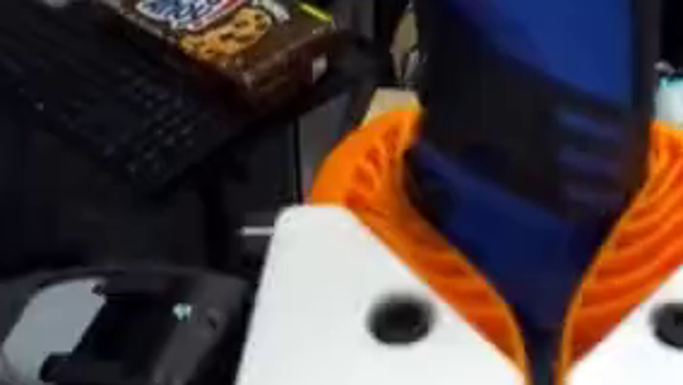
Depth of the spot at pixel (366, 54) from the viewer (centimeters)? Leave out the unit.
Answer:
98.2
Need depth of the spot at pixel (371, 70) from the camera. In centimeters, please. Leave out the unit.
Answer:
98.3
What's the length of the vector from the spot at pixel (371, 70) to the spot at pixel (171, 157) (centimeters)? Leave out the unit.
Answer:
24.0
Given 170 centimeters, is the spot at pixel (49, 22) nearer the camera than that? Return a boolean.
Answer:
True
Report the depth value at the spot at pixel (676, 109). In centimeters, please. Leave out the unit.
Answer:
95.6
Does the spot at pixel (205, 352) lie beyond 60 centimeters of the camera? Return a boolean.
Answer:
False
